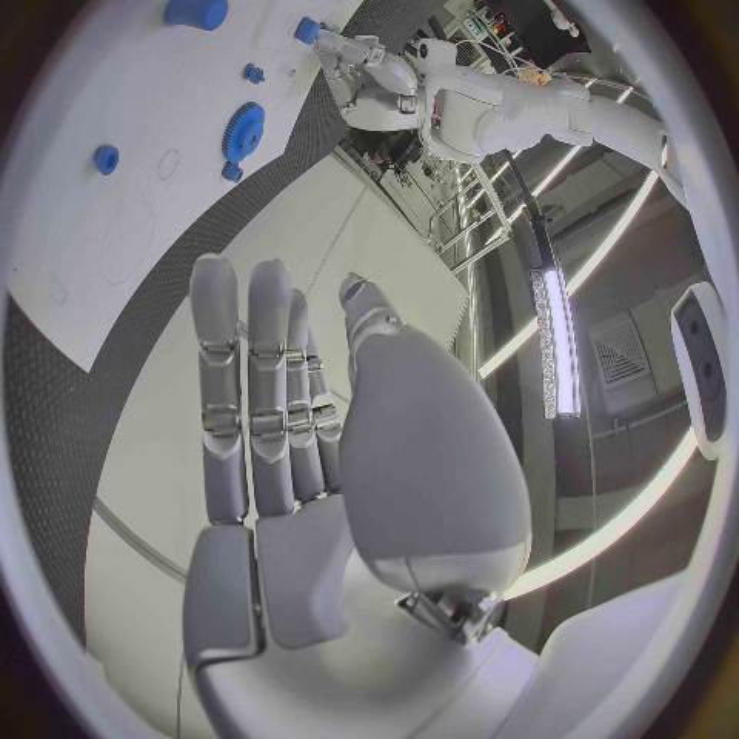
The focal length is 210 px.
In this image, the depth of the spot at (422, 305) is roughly 106 cm.
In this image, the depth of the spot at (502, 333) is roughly 178 cm.
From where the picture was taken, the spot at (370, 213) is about 88 cm away.
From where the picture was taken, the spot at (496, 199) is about 83 cm away.
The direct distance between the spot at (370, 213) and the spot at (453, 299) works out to 61 cm.
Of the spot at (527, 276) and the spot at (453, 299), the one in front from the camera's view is the spot at (453, 299).
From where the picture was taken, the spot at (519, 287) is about 170 cm away.
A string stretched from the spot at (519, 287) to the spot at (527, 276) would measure 14 cm.
